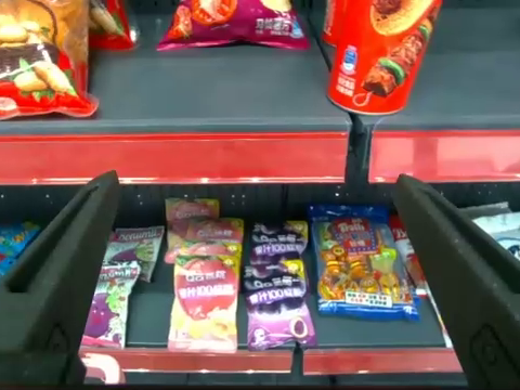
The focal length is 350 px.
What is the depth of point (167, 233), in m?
0.743
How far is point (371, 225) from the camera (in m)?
0.689
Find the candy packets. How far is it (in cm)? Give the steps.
Position in the image: (264, 287)
Opposite edges: (242, 287), (305, 282)
Apparent size = √((305 - 242)² + (287 - 282)²) = 63 px
True size ≈ 11.1 cm
Distance = focal length · true size / apparent size = 350 · 11.1 / 63 = 61.7 cm
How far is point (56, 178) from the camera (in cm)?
28.4
